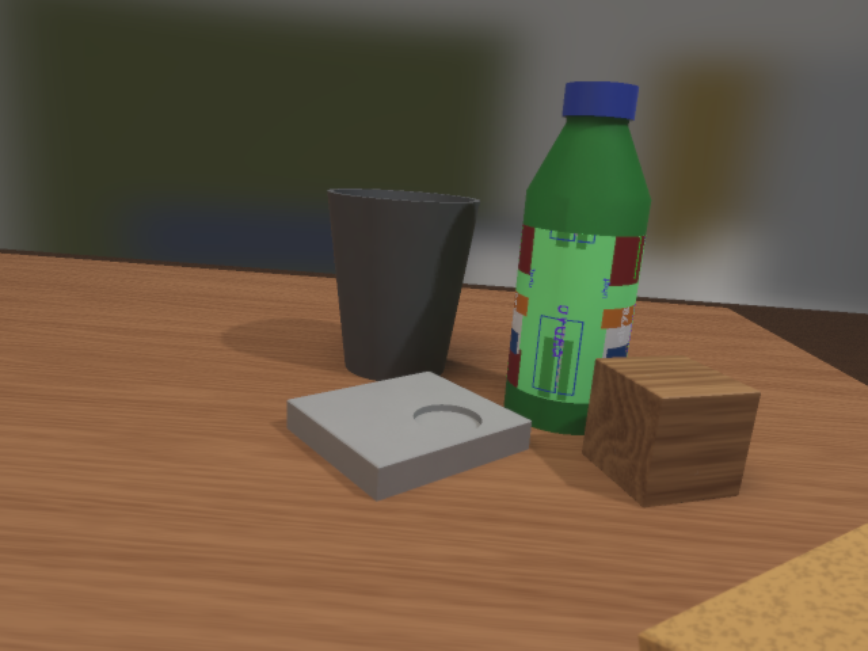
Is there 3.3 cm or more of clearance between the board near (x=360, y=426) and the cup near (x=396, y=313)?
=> No.
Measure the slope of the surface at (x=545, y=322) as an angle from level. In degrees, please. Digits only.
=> 90
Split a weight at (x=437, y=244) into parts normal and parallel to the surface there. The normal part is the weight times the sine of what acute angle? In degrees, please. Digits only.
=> 7
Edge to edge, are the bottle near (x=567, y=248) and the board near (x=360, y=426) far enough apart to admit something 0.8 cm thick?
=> Yes.
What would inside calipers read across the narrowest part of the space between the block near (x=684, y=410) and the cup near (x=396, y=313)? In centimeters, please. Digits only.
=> 9.3
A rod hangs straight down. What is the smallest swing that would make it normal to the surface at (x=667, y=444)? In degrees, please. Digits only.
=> 90
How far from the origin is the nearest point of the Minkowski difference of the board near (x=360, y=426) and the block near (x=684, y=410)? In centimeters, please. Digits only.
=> 2.2
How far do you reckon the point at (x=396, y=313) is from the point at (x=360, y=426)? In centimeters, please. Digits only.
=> 8.3
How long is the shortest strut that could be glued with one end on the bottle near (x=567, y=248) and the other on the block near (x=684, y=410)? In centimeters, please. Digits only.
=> 1.6
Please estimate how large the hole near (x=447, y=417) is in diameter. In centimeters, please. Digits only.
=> 2.8
